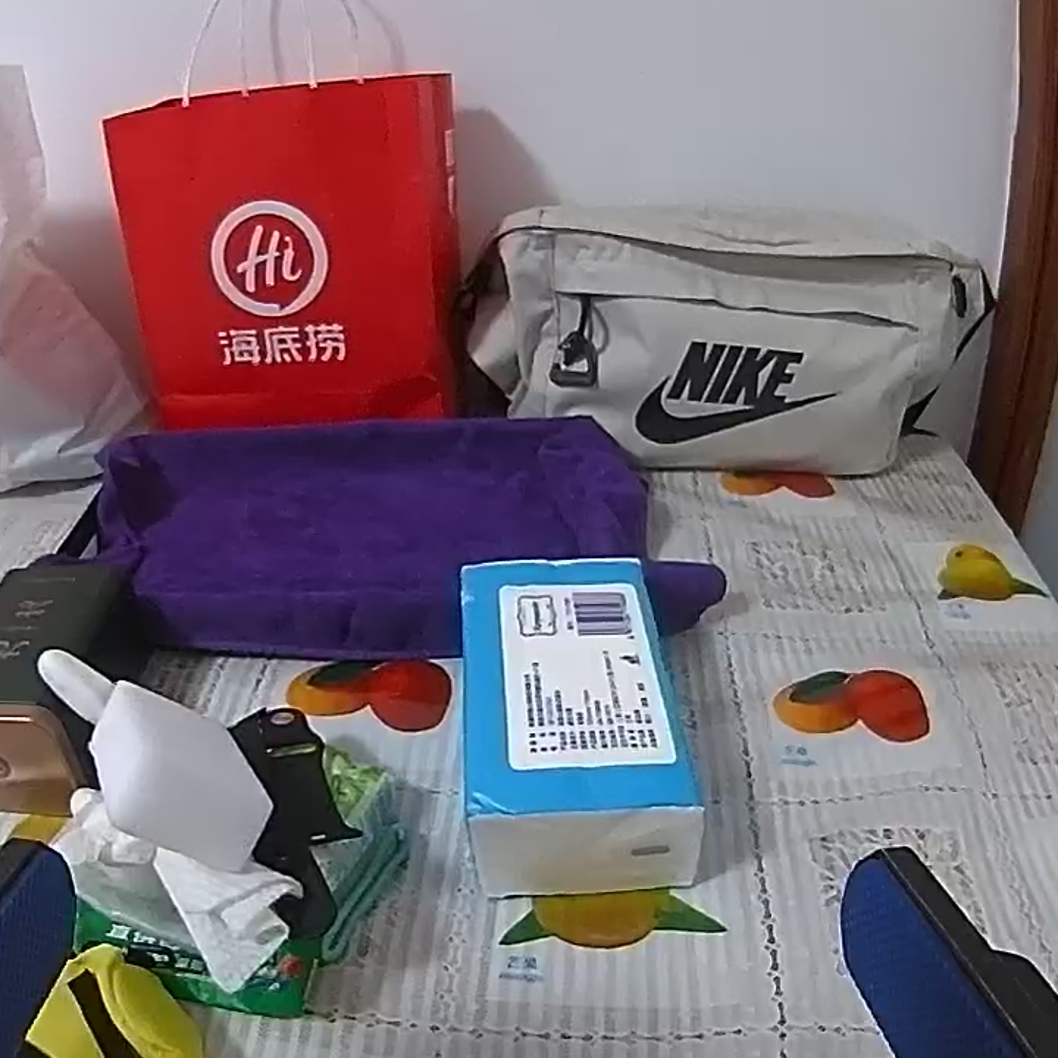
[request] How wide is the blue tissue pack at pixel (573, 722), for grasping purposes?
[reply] Roughly 0.087 meters.
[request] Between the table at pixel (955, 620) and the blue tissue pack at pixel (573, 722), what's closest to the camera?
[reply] The blue tissue pack.
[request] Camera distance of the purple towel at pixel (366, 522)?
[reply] Roughly 0.586 meters.
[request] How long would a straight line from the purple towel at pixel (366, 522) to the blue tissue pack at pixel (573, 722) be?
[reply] Roughly 0.273 meters.
